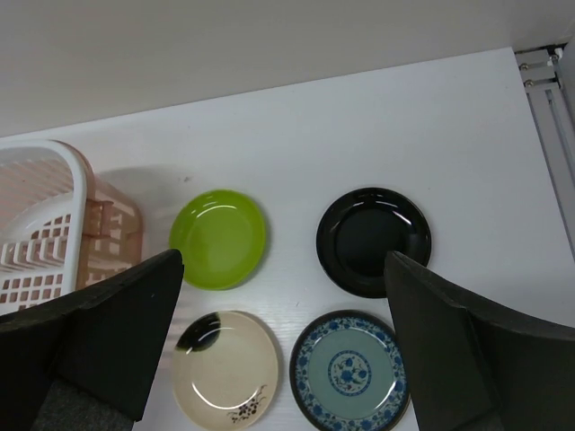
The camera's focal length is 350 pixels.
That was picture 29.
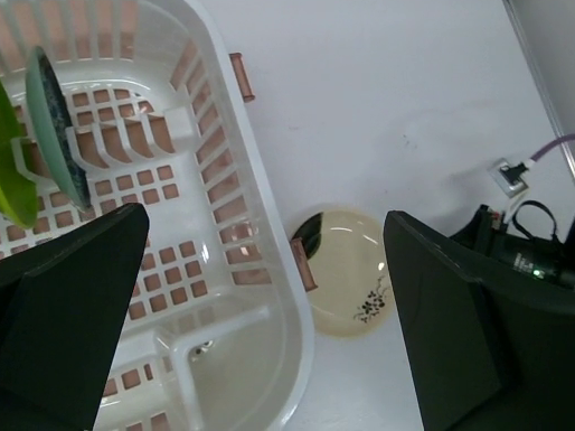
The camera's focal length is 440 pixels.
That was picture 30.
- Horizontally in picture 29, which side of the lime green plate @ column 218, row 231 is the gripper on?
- right
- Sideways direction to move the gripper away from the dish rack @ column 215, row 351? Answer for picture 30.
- right
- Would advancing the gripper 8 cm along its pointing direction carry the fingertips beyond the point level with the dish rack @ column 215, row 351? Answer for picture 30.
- yes
